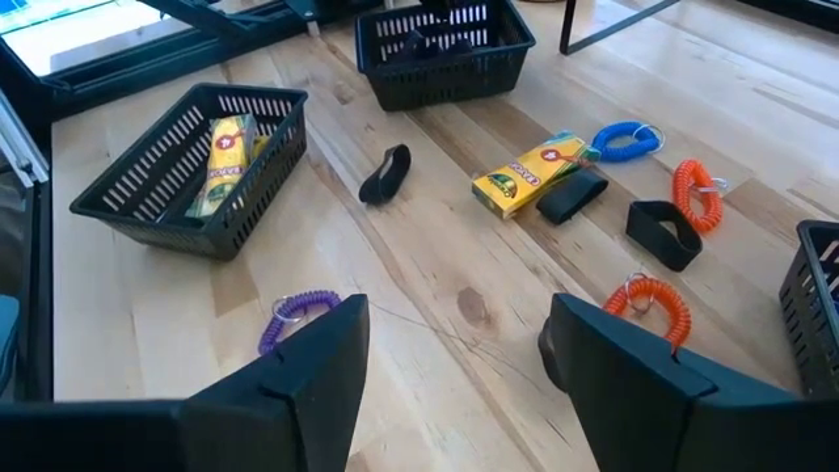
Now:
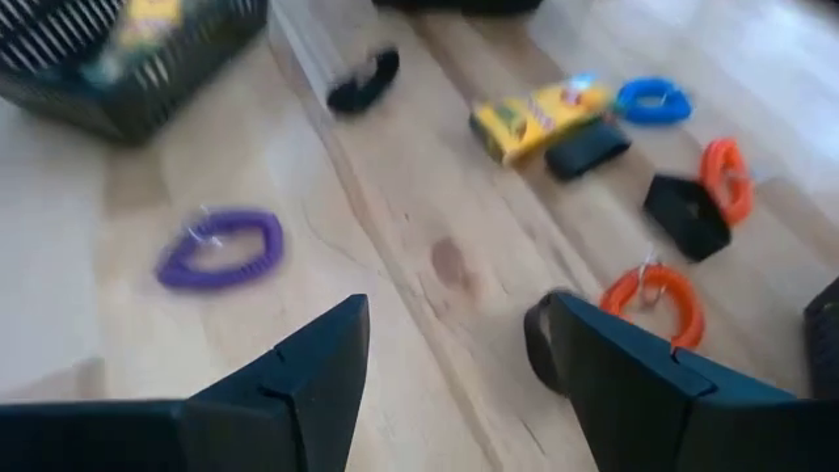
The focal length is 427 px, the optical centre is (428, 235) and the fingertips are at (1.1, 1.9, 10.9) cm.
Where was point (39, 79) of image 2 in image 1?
[160, 224]
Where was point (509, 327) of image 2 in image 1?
[528, 350]
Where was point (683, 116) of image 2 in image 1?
[653, 147]
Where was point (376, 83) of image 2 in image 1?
[395, 173]
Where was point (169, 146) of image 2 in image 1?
[251, 254]
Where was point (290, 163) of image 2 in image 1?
[340, 250]
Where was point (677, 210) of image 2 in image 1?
[653, 230]
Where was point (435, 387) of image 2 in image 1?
[474, 404]
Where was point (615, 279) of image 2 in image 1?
[609, 296]
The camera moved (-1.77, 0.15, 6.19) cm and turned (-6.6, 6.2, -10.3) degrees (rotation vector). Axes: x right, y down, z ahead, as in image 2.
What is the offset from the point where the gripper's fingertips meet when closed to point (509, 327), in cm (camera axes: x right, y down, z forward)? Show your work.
Match in image 1: (528, 350)
Lens distortion: small
With the camera's turn undone = (528, 350) rotated by (6.6, -6.2, 10.3) degrees = (462, 309)
Disparity in x = 462 - 509 = -47 px
Pixels from centre = 462 - 428 = 34 px
Depth = (focal length * move right - pixels from centre * move ahead) / disparity = (427 * (-1.77) - 34 * 6.19) / (-47) = (-755.79 - 210.46) / (-47) = -966.25 / (-47) = 20.6 cm
Right of the camera = (x - centre x) * depth / focal length = (509 - 428) * 20.6 / 427 = 3.9 cm
Down from the camera = (y - centre y) * depth / focal length = (327 - 235) * 20.6 / 427 = 4.4 cm
Offset = (right, down, depth) - fingertips = (3.9, 4.4, 20.6) - (1.1, 1.9, 10.9) = (2.8, 2.5, 9.7) cm
If I closed now, would that point be between the fingertips? no
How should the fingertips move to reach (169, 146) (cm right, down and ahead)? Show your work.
Match in image 1: (251, 254)
Lens distortion: small
With the camera's turn undone = (251, 254) rotated by (6.6, -6.2, 10.3) degrees = (197, 166)
Disparity in x = 197 - 169 = 28 px
Pixels from centre = 197 - 428 = -231 px
Depth = (focal length * move right - pixels from centre * move ahead) / disparity = (427 * (-1.77) - (-231) * 6.19) / 28 = (-755.79 - (-1429.89)) / 28 = 674.1 / 28 = 24.1 cm
Right of the camera ≈ -14.8 cm
Down from the camera ≈ -5.1 cm
Offset = (right, down, depth) - fingertips = (-14.8, -5.1, 24.1) - (1.1, 1.9, 10.9) = (-15.9, -7.0, 13.2) cm
If I closed now, would that point be between the fingertips? no
